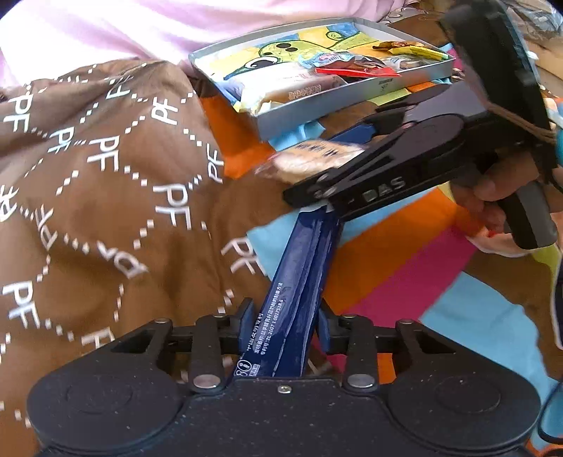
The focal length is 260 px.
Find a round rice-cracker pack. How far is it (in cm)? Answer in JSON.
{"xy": [310, 158], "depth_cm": 18.9}
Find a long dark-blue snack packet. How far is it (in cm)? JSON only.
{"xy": [299, 274], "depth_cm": 14.2}
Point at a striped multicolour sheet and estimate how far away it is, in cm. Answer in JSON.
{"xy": [405, 267], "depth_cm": 19.4}
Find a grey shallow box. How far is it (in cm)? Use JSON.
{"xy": [352, 102], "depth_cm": 25.9}
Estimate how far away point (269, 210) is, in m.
0.212
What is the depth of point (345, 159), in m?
0.177
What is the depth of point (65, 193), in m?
0.129
